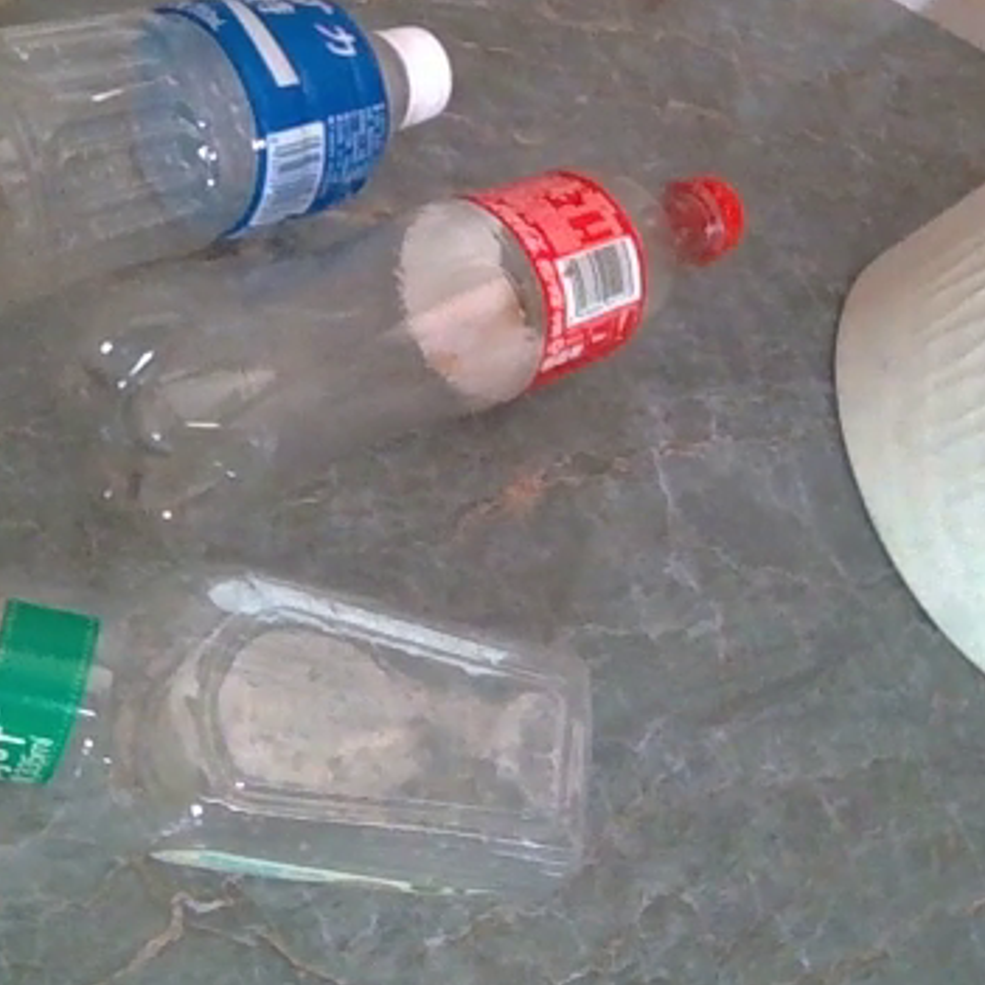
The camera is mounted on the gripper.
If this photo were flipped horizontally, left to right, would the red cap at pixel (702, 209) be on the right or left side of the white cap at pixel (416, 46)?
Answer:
Left.
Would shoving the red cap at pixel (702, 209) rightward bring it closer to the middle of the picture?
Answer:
No.
